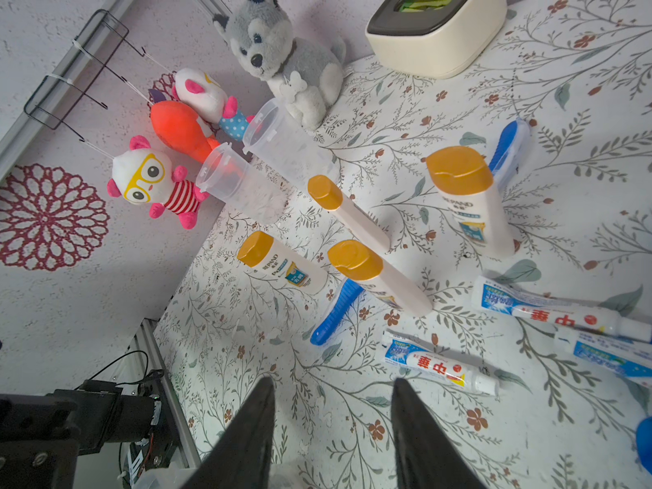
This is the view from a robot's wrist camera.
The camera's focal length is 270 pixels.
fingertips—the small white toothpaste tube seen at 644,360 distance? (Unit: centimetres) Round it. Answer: It measures 19 cm.
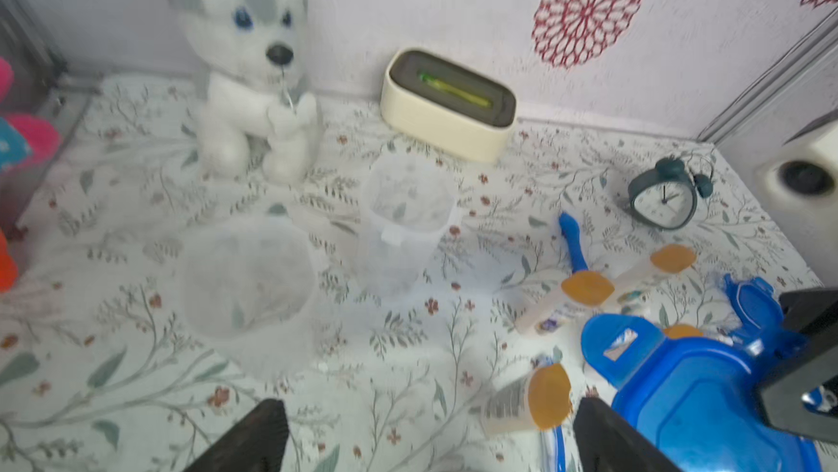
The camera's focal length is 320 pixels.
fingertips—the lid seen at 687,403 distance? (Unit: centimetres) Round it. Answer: It measures 11 cm.
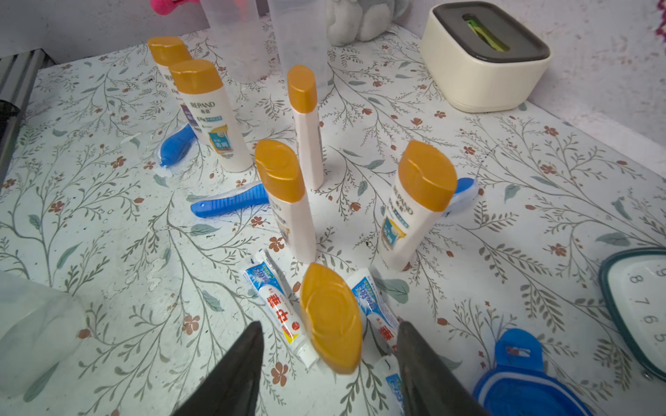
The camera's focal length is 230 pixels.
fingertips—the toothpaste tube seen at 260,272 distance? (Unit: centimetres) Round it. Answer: It measures 14 cm.
